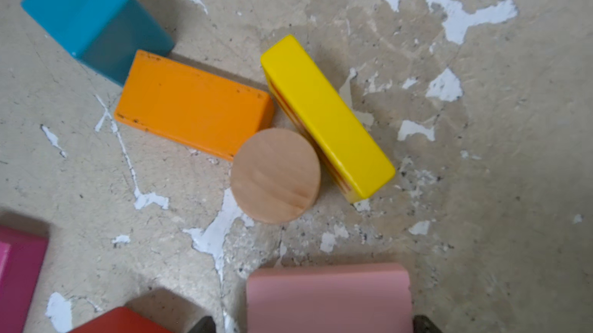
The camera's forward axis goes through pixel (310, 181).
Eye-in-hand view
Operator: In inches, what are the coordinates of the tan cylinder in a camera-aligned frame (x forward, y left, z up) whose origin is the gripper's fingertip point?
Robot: (-0.3, 0.4, 2.1)
